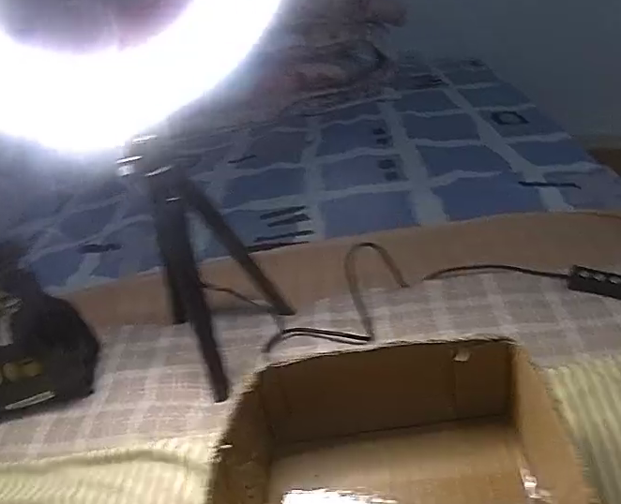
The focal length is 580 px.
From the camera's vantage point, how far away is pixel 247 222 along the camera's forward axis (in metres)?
0.743

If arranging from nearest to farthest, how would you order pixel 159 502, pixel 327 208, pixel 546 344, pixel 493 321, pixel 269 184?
pixel 159 502
pixel 546 344
pixel 493 321
pixel 327 208
pixel 269 184

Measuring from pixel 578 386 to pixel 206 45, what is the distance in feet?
1.097

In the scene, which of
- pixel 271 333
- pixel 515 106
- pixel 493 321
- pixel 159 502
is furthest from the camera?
pixel 515 106

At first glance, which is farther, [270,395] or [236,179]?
[236,179]

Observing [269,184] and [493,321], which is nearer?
[493,321]

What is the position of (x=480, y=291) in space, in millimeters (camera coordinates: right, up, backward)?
(145, -31, -480)

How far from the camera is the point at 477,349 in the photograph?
327 millimetres

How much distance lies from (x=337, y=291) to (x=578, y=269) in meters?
0.217

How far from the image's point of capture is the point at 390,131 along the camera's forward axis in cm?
97.7

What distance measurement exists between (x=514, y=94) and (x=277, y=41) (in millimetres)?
484

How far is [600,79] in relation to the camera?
1.570 m

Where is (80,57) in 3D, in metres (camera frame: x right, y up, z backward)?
(-0.156, 0.141, -0.362)

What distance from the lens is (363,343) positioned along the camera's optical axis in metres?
0.449

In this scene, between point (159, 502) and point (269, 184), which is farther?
point (269, 184)

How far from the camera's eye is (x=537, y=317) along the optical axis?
438mm

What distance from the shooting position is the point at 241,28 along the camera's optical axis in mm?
355

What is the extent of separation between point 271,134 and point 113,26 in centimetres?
73.5

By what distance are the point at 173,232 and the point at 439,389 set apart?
221 millimetres

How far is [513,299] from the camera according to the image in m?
0.463

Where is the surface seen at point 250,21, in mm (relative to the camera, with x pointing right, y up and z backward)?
(-38, 152, -353)

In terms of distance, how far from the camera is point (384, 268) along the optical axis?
0.543m

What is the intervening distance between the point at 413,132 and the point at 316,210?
31.5 cm
